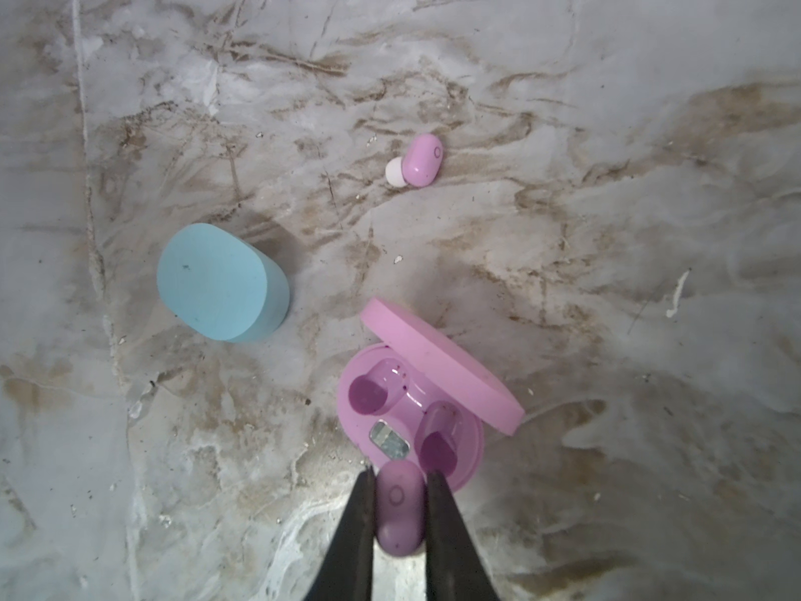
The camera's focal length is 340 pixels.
- the open pink case at <404, 411> horizontal offset from tool tip: right by 0.3 centimeters
- end effector advance needed to reach the open pink case at <404, 411>: 3.3 centimeters
